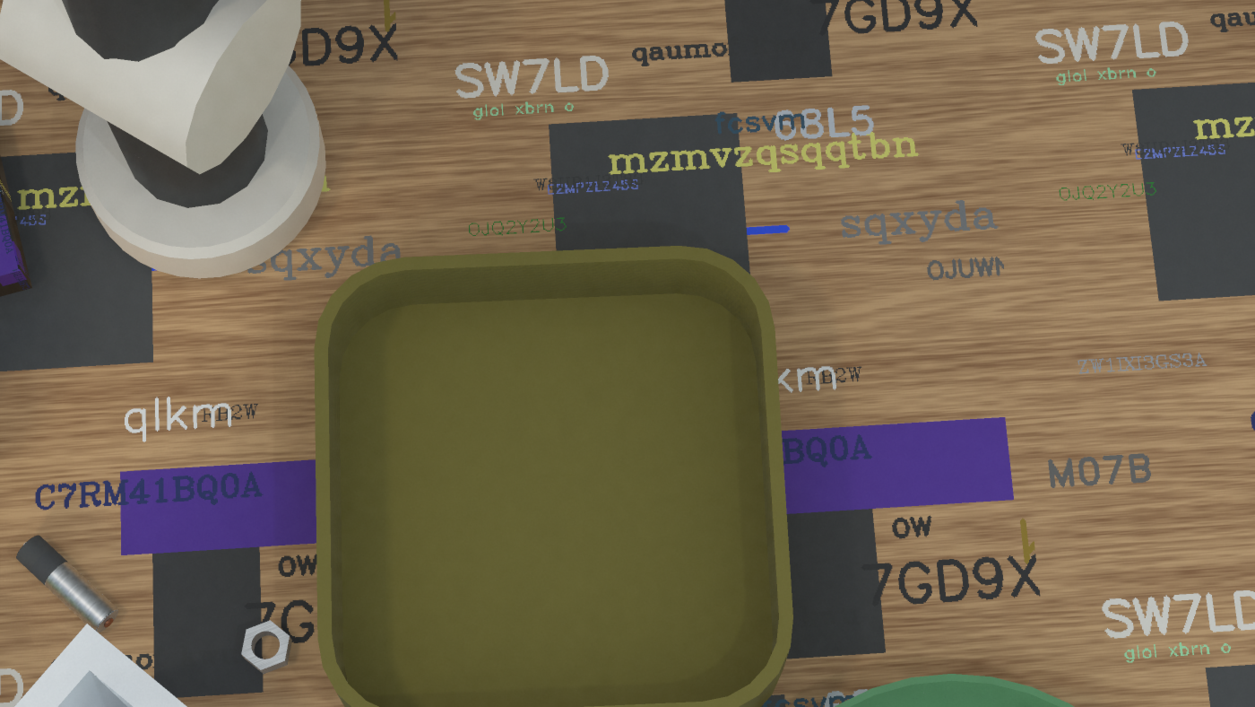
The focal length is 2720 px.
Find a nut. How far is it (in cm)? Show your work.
Location: (258, 634)
Edges: (246, 630), (287, 664)
Size in the image = √((287 - 246)² + (664 - 630)²) = 53 px
Real size ≈ 2.4 cm
Depth = focal length · real size / size in the image = 2720 · 2.4 / 53 = 123.2 cm
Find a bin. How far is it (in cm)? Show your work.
Location: (551, 483)
Edges: (315, 481), (783, 475)
Size in the image = √((783 - 315)² + (481 - 475)²) = 468 px
Real size ≈ 20.0 cm
Depth = focal length · real size / size in the image = 2720 · 20.0 / 468 = 116.2 cm
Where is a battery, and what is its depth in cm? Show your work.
Location: (67, 583)
Edges: (24, 543), (110, 624)
Size in the image = √((110 - 24)² + (624 - 543)²) = 118 px
Real size ≈ 5.3 cm
Depth = focal length · real size / size in the image = 2720 · 5.3 / 118 = 122.2 cm
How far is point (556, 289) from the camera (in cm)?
122.8
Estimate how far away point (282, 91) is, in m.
1.236
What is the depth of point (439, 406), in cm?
122.6
